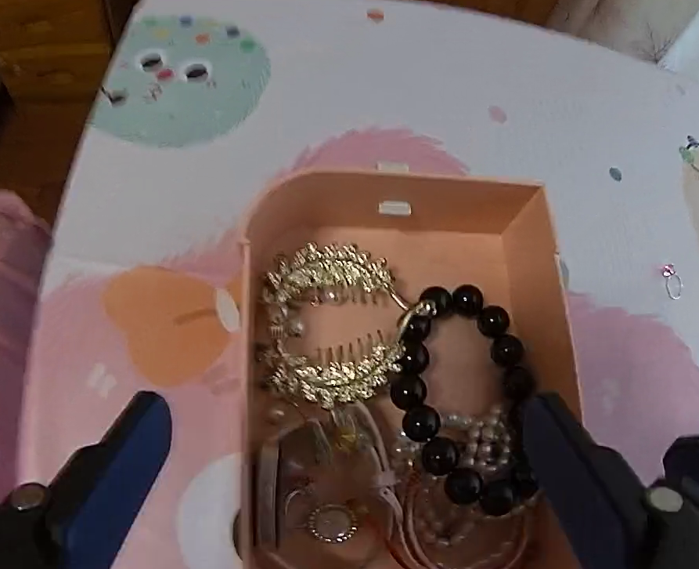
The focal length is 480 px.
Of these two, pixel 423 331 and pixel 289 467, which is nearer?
pixel 289 467

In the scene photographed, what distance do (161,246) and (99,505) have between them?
0.535ft

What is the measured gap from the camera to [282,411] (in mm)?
185

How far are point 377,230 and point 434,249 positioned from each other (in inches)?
1.16

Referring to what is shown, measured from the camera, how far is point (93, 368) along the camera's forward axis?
0.633ft

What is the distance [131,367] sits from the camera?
196 mm

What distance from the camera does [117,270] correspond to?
8.33 inches

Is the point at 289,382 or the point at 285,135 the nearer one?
the point at 289,382

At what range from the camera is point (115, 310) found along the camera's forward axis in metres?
0.205

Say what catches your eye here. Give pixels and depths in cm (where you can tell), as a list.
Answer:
- open jewelry box [535, 240]: 20.9 cm
- pearl strand [472, 436]
- small round-faced watch [335, 522]: 17.8 cm
- small ring [673, 283]
- red cord [425, 561]
- gold leaf-shaped hair comb [327, 322]: 21.4 cm

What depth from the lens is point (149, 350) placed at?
200 mm

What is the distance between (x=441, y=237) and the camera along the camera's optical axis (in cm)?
23.9

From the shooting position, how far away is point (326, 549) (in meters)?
0.175

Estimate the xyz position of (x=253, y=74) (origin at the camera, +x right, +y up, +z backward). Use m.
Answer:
(-0.058, 0.126, -0.268)

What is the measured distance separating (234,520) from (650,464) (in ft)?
0.694

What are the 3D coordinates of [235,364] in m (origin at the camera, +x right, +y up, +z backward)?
(-0.050, -0.035, -0.204)

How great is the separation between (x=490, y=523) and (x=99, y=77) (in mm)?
1084

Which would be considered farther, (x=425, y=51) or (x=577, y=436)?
(x=425, y=51)
